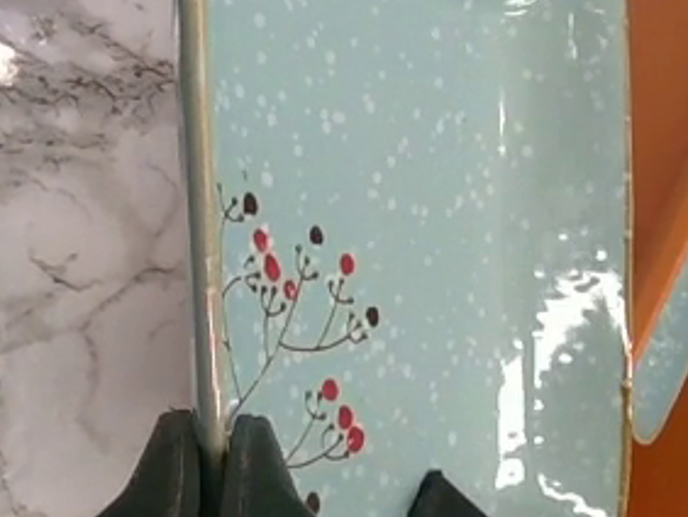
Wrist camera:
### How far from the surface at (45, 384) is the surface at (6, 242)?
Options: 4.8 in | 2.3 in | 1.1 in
2.3 in

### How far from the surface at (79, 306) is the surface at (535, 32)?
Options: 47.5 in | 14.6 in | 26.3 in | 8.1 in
8.1 in

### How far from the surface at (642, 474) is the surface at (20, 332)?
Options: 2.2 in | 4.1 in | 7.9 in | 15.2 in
15.2 in

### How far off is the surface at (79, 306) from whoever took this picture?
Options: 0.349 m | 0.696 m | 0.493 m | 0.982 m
0.349 m

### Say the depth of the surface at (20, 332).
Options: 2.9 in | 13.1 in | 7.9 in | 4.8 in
13.1 in

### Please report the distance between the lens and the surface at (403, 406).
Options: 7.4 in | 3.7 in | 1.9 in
7.4 in

